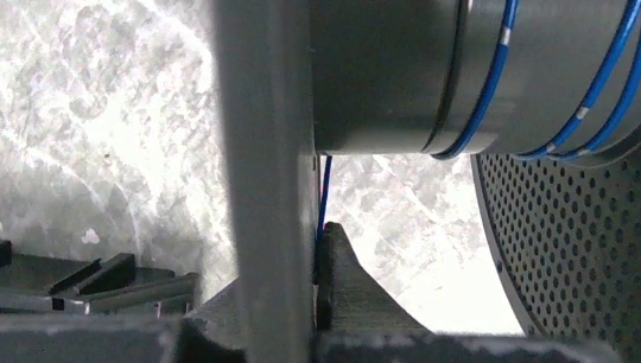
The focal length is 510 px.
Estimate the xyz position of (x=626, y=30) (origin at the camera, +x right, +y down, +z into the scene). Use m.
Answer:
(0.050, -0.025, 0.080)

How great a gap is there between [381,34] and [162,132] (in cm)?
27.2

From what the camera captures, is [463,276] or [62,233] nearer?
[463,276]

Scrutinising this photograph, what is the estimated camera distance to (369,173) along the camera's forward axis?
0.319m

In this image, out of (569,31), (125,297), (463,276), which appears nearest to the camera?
(569,31)

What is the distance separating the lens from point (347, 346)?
0.034m

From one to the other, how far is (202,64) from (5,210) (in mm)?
175

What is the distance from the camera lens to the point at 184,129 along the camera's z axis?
330mm

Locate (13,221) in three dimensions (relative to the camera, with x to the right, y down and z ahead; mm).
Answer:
(-211, 27, 360)

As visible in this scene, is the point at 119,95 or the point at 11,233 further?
the point at 11,233

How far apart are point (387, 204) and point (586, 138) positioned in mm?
227

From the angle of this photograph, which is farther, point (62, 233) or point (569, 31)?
point (62, 233)

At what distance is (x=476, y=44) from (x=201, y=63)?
0.857 ft

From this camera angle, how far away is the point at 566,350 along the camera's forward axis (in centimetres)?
3.3

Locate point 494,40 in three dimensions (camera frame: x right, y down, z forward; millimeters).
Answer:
(30, -24, 85)

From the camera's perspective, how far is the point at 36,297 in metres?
0.276

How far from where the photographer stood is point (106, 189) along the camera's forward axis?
0.346 metres

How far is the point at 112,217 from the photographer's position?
349 millimetres

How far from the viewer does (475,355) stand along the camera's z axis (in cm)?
3.3

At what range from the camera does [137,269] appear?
34.9 cm

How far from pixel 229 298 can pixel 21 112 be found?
318 mm

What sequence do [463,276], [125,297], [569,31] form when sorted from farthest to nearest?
[463,276]
[125,297]
[569,31]

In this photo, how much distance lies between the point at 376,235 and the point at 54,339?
0.973 feet
